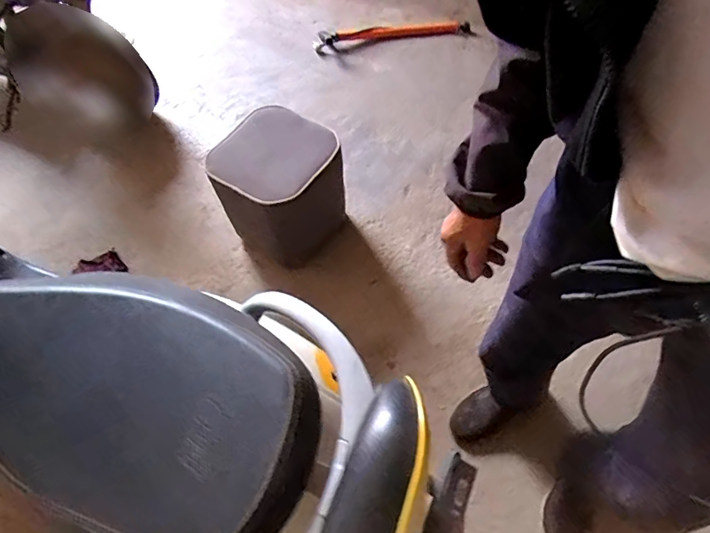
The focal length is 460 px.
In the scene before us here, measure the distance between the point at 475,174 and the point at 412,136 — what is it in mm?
1259

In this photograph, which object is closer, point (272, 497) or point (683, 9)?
point (683, 9)

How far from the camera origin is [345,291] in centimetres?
134.5

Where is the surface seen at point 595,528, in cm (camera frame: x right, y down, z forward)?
(52.9, 57.6, 100.8)

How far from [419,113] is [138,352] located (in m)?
1.512

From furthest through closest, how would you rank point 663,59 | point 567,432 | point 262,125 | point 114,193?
1. point 114,193
2. point 262,125
3. point 567,432
4. point 663,59

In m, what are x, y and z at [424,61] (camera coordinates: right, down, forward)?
(0.281, -0.831, 1.863)

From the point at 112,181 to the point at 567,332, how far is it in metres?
1.467

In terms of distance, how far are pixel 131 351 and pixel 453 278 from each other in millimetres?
1004

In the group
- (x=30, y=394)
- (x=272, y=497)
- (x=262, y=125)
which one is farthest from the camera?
(x=262, y=125)

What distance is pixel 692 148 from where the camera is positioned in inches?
10.17

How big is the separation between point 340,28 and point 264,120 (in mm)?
937

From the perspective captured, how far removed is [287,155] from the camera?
47.61 inches

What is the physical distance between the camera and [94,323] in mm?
521

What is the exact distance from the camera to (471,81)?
1.782m

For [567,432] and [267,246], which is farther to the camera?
[267,246]

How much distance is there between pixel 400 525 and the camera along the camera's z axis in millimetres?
238

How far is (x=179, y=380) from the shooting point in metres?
0.490

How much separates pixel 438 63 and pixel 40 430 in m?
1.824

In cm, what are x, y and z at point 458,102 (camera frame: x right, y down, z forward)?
(39.1, -62.1, 173.5)

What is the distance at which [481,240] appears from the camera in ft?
1.759

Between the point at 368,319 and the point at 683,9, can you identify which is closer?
the point at 683,9

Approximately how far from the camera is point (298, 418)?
1.451ft
